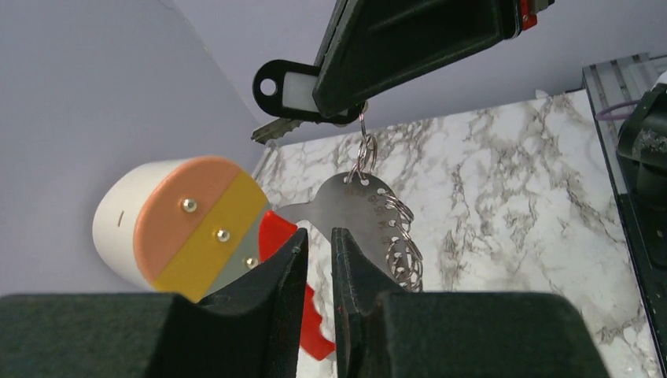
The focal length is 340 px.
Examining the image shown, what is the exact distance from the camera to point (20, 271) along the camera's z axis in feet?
1.575

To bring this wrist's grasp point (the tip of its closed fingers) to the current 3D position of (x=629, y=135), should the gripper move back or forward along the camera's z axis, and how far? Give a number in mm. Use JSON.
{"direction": "forward", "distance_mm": 203}

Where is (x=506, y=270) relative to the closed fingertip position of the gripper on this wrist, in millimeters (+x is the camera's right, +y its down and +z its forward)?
(228, 81, 290)

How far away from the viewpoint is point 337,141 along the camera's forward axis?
82.6 cm

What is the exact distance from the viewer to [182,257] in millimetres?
490

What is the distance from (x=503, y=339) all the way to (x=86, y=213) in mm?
678

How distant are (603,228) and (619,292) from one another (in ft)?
0.281

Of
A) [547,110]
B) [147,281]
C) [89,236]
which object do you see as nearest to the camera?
[147,281]

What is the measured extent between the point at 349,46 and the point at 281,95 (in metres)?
0.033

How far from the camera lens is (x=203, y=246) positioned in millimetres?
515

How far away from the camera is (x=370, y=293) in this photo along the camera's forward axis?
0.255 feet

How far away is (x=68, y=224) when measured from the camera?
53.5 cm

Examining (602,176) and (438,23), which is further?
(602,176)

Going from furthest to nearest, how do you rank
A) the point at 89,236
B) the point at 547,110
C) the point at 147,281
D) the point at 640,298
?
the point at 547,110 > the point at 89,236 > the point at 147,281 > the point at 640,298

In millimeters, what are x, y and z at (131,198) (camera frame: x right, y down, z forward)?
(-296, 8, 488)

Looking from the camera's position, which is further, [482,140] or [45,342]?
[482,140]

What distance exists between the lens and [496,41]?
138 millimetres

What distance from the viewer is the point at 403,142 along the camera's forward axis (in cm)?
71.1

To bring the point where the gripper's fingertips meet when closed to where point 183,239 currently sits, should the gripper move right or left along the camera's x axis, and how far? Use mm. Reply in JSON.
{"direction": "left", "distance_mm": 213}

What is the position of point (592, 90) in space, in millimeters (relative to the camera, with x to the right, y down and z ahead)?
(437, -176, 575)

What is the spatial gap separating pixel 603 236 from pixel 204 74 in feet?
2.677

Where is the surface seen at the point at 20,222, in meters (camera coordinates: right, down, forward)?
(-0.454, 0.042, 0.484)

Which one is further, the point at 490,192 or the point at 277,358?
the point at 490,192

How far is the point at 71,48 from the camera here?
556mm

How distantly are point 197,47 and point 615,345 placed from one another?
0.894m

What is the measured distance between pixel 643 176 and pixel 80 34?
33.24 inches

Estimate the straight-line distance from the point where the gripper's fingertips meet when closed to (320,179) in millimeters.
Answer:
606
